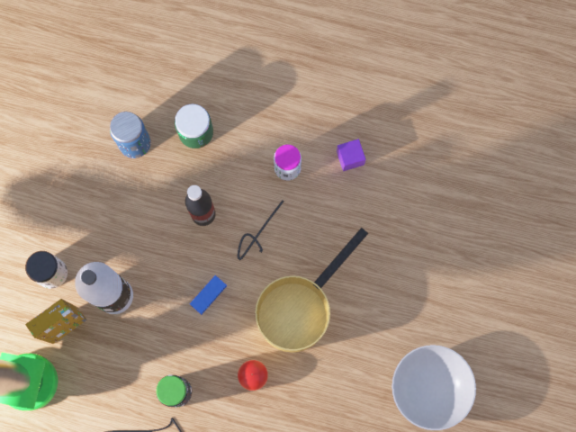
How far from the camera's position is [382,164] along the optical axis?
2345 mm

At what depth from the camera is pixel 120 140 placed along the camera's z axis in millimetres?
2212

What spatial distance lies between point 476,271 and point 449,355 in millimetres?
220

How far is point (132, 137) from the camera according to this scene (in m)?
2.21

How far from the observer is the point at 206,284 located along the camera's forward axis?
89.06 inches

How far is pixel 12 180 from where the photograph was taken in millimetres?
2336

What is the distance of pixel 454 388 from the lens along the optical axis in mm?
2224

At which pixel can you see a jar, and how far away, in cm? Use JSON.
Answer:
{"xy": [287, 162], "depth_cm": 223.7}

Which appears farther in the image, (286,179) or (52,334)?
(286,179)

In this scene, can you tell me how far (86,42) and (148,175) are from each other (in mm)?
383

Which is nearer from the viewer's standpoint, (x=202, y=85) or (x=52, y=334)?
(x=52, y=334)

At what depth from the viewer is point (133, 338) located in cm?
225.7

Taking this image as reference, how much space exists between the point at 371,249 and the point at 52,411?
83.8cm

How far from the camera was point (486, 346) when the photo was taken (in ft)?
7.39

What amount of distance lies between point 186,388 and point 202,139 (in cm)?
58.8

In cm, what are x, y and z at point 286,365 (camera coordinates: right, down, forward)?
(-0.3, 35.1, 224.4)

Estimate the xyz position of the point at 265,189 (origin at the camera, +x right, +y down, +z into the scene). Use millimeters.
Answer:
(-54, -65, 2331)
